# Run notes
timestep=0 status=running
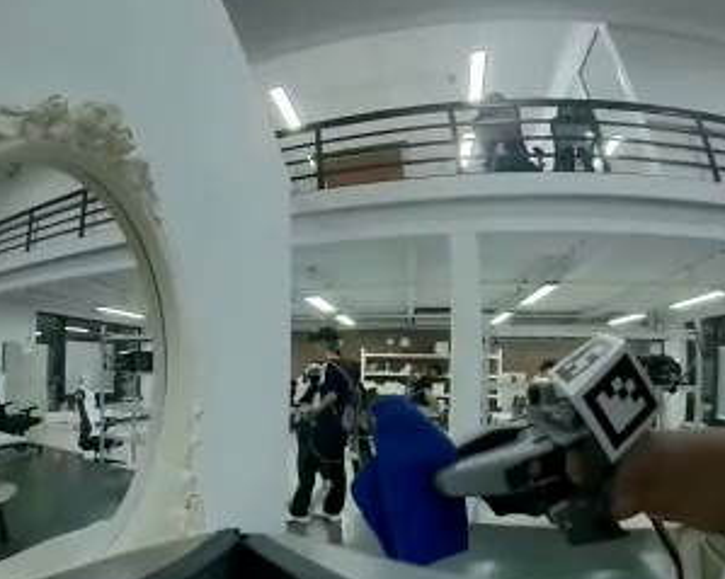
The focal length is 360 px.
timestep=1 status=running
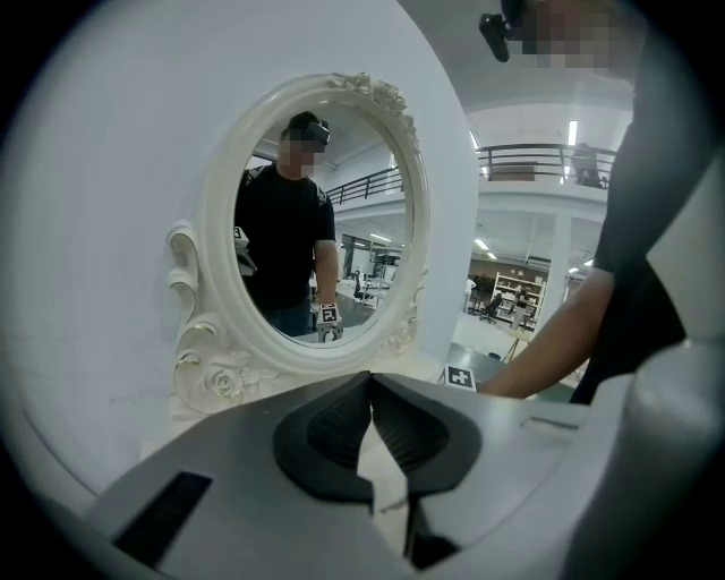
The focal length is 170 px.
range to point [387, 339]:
51.2 centimeters
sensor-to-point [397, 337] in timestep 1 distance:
53.5 centimeters
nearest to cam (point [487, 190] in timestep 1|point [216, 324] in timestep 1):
point [216, 324] in timestep 1
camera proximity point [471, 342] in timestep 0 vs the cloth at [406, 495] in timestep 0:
the cloth at [406, 495] in timestep 0
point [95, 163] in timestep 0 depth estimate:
40.3 centimeters
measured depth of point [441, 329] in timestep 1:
87.9 centimeters
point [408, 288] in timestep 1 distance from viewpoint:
52.3 centimeters
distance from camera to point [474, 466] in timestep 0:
28.8 centimeters
